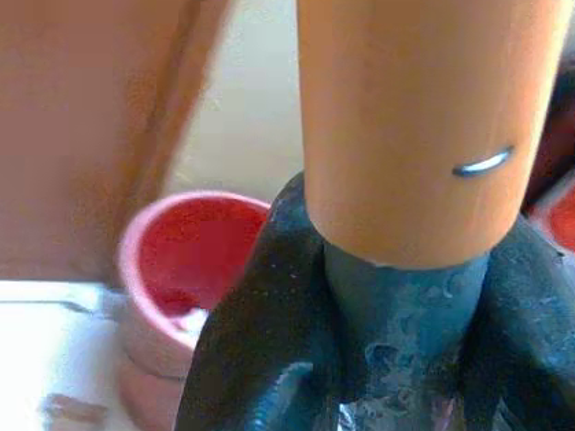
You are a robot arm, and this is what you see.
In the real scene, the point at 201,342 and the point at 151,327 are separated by 59 centimeters, point to point.
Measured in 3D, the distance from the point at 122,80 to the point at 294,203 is 61 centimeters.
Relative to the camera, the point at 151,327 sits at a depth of 63 centimeters.
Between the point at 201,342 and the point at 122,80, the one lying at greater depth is the point at 122,80.
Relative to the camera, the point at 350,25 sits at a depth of 6 centimeters.
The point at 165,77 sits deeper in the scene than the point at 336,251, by 58 centimeters.
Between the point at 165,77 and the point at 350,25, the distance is 62 centimeters.
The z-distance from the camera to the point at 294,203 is 8 centimeters.
